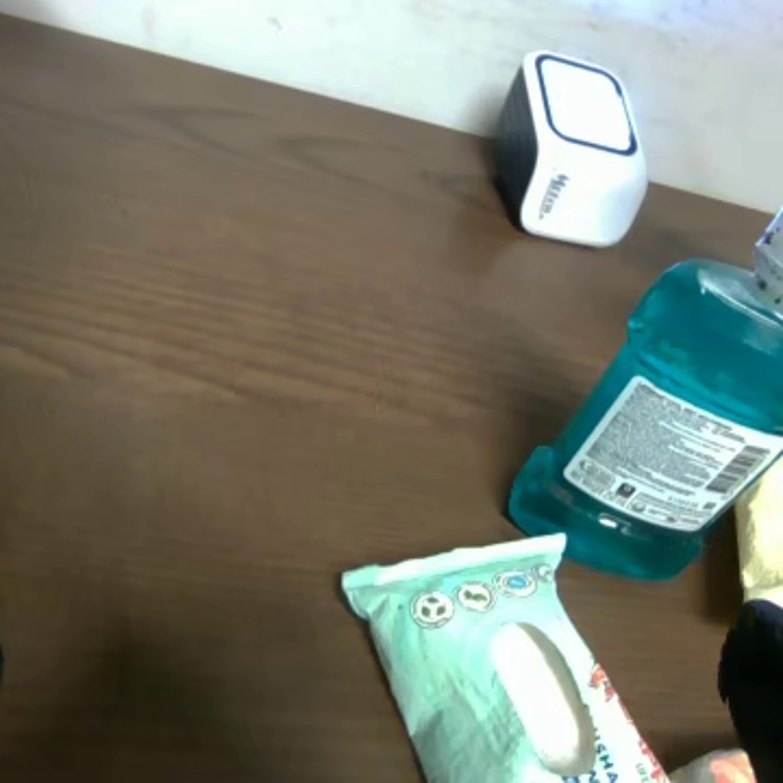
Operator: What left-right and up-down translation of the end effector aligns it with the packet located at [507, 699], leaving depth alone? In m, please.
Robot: 0.038 right / 0.099 down
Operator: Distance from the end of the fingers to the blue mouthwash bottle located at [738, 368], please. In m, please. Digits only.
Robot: 0.175
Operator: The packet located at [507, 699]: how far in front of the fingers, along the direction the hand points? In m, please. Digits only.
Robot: 0.075
